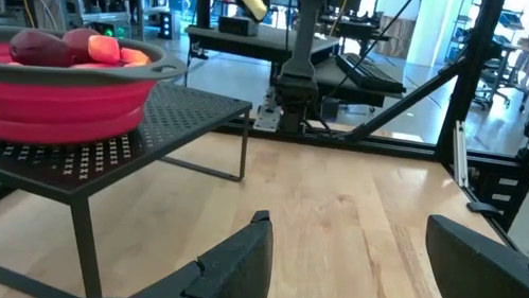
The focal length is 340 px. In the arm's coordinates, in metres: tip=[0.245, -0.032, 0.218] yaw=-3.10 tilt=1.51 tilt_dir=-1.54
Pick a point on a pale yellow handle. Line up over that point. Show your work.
Pale yellow handle: at (253, 1)
Spot straight below the gripper: below the image
Error right in the image ~ -0.102 m
Error up in the image ~ 0.383 m
Image right, in the arm's axes = (cos(yaw), sin(yaw)) = (cos(-3.10), sin(-3.10)) = (-0.999, -0.042)
Image up, in the arm's axes = (-sin(yaw), cos(yaw)) = (0.042, -0.999)
Move = error right * image right + error up * image up = -0.102 * (-0.999, -0.042) + 0.383 * (0.042, -0.999) = (0.118, -0.378) m
Target = tip + move = (0.245, -0.032) + (0.118, -0.378) = (0.363, -0.410) m
Length of the move = sqrt(0.118**2 + (-0.378)**2) = 0.396 m
Lined up already (within 0.02 m)? 0.396 >= 0.02, so no
